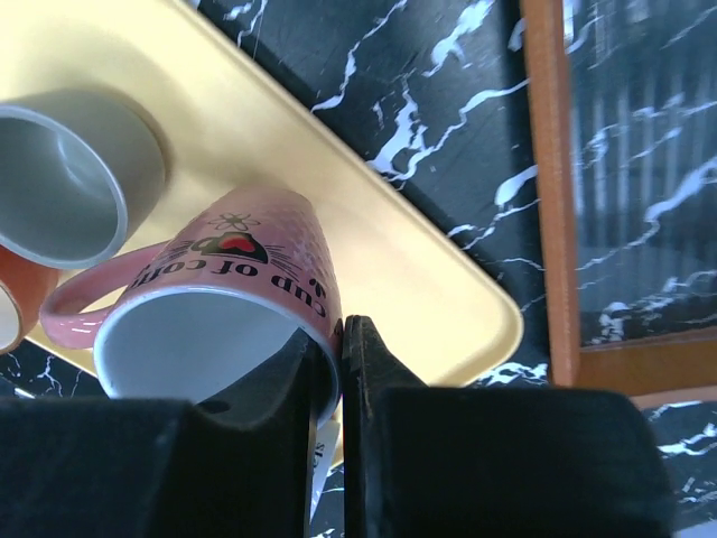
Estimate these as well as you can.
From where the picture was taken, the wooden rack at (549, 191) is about 17.9 centimeters away.
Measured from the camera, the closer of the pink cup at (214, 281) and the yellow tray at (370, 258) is the pink cup.
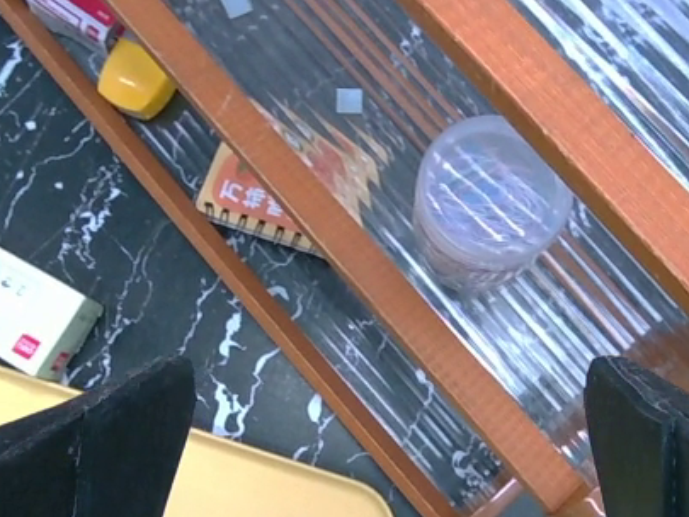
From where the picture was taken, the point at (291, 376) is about 43.6 centimeters away.
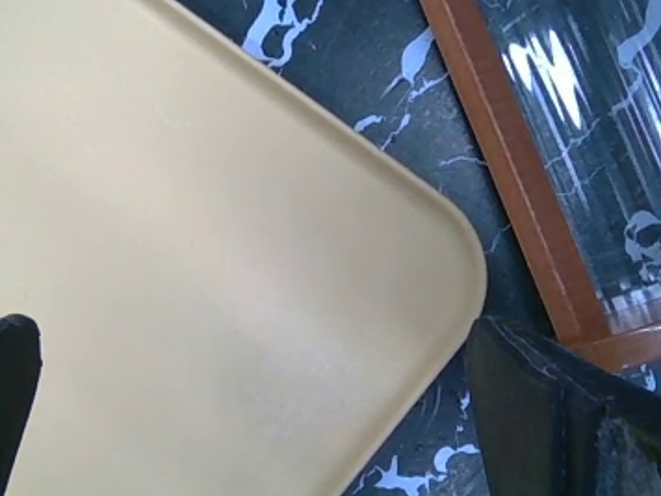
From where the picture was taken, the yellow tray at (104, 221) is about 28.6 centimeters away.
